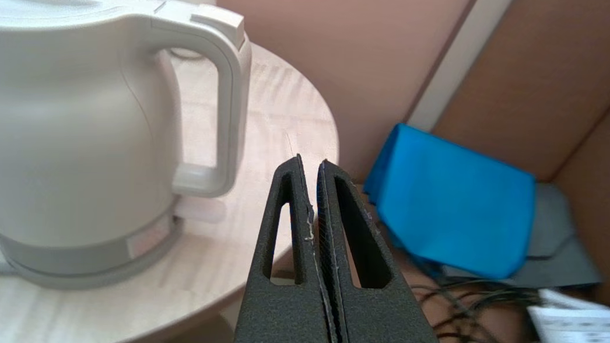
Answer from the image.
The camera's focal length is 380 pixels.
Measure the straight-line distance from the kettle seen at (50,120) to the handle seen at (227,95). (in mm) 88 mm.
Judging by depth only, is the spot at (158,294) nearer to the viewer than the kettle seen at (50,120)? No.
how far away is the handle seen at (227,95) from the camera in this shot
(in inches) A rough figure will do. 8 in.
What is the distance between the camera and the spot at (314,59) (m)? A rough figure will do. 0.73 m.
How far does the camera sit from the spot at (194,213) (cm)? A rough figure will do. 30 cm.
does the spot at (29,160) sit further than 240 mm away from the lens No.
